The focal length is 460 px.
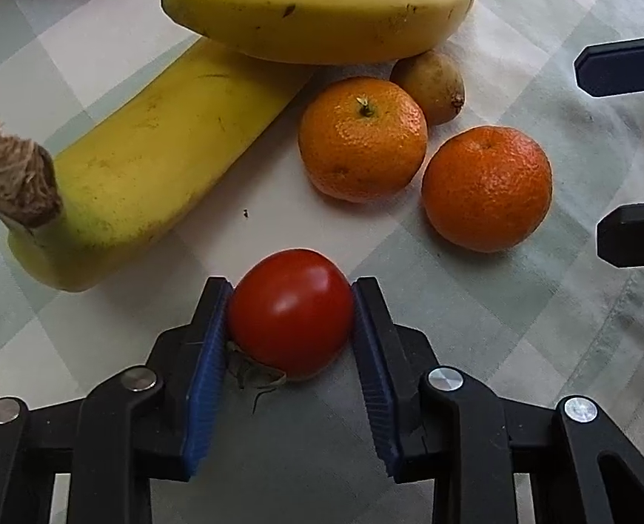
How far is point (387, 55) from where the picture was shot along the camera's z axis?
0.12 m

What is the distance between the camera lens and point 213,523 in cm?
11.1

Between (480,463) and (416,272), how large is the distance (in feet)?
0.26

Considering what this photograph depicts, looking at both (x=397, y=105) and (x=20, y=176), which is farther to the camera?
(x=397, y=105)

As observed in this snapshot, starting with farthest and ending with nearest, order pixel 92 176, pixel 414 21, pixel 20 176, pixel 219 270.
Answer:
1. pixel 219 270
2. pixel 414 21
3. pixel 92 176
4. pixel 20 176

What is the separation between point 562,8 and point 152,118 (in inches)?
7.67

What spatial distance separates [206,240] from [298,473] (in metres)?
0.07

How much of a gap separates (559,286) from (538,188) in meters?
0.04

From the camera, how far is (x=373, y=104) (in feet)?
0.39

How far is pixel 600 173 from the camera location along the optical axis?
14.8 cm

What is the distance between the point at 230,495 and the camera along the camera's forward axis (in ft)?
0.37

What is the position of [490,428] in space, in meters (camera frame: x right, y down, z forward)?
(0.028, 0.029, 0.070)

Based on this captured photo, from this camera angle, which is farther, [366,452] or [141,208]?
[366,452]

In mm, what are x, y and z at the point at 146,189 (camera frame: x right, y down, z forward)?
(-40, -16, 98)

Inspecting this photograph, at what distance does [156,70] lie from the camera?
150 mm

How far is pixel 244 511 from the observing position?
0.369ft

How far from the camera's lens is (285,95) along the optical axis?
0.13m

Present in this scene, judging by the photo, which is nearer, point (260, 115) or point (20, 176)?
point (20, 176)

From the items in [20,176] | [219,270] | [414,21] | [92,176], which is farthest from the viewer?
[219,270]

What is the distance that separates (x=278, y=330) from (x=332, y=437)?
0.04m

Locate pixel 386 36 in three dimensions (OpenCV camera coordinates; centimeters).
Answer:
(1.8, -5.9, 11.1)

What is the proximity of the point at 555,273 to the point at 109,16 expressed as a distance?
0.20 meters

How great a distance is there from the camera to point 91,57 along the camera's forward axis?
15.0cm
